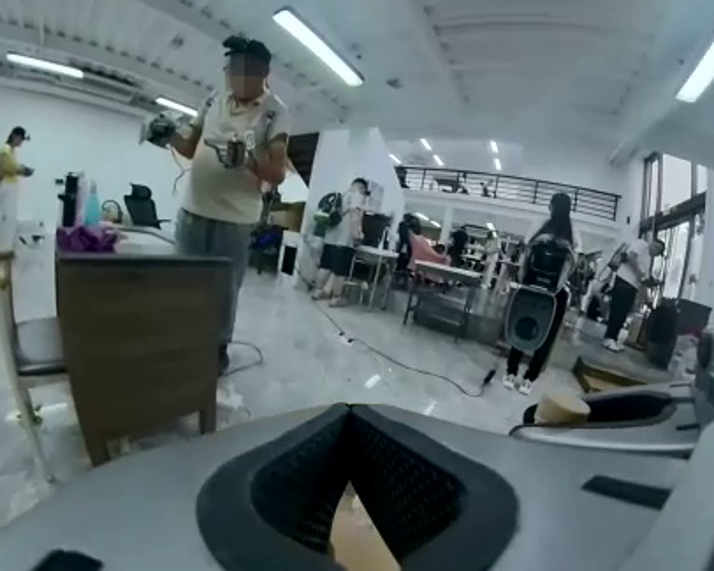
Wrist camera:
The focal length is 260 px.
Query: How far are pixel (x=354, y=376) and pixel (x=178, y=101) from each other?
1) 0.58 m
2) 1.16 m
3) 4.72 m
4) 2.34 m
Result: 3) 4.72 m
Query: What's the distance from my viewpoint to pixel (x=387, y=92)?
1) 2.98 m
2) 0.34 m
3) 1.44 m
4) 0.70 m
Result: 1) 2.98 m
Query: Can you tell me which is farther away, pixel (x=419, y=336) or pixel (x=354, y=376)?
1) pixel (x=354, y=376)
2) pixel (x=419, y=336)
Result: 2) pixel (x=419, y=336)
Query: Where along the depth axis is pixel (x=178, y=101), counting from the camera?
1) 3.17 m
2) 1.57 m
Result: 1) 3.17 m
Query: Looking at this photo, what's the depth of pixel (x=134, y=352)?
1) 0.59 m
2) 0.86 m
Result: 1) 0.59 m
